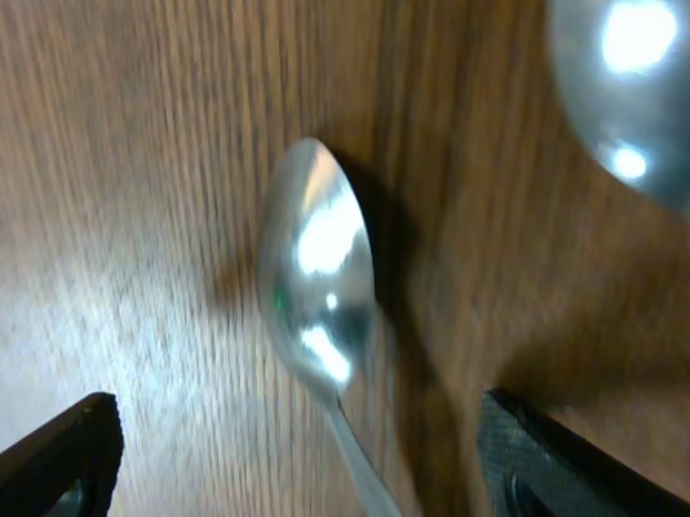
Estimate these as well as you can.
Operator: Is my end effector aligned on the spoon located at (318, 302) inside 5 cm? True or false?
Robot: true
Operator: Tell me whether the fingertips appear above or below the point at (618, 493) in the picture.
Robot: above
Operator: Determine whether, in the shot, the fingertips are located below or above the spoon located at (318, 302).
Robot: below
